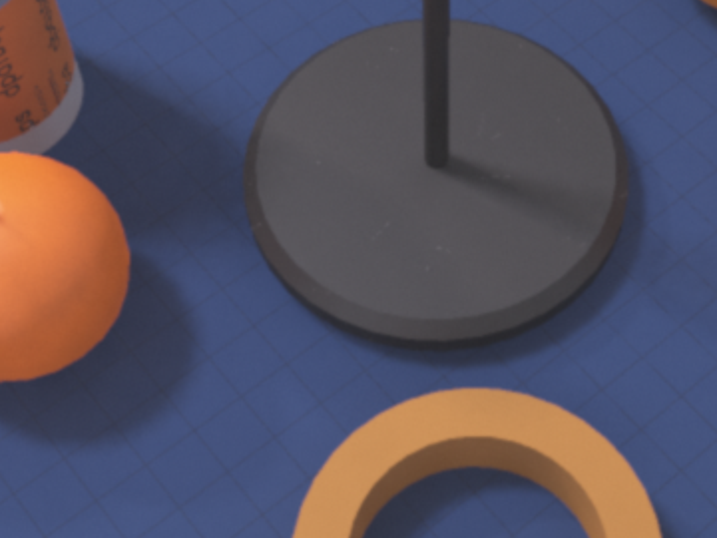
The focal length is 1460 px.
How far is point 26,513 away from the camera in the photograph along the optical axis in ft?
1.513

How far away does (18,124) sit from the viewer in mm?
509

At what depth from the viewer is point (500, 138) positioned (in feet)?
1.644

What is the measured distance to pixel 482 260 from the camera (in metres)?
0.478

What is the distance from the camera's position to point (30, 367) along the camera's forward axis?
452 mm

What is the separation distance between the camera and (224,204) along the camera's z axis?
20.24 inches

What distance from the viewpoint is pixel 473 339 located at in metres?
0.471

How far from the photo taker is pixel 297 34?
550mm
